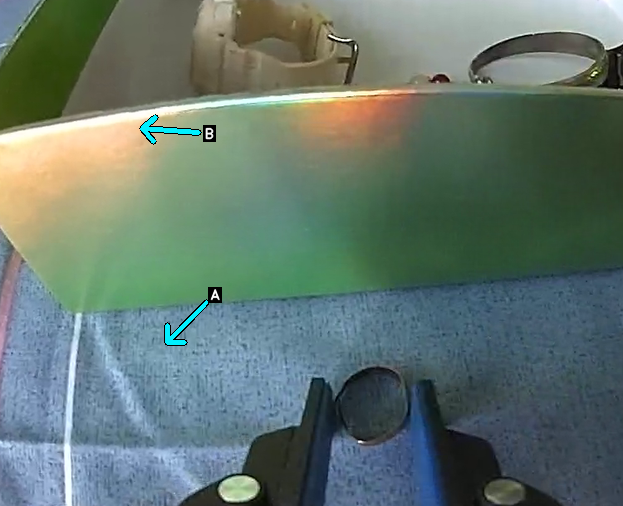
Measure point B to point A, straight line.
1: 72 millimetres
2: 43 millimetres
1
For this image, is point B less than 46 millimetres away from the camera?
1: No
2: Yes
1
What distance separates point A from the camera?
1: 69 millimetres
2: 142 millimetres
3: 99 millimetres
2
